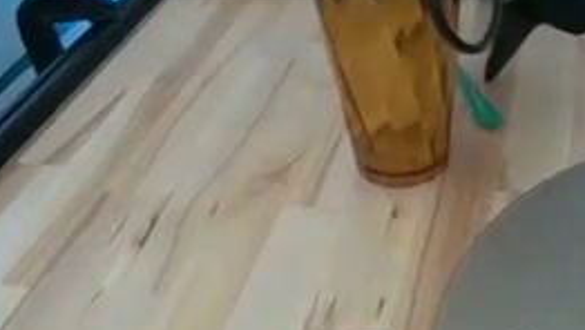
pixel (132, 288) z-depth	43.2 cm
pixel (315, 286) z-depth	40.5 cm
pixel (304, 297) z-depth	40.0 cm
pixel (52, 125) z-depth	60.0 cm
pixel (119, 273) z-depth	44.5 cm
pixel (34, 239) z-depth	48.4 cm
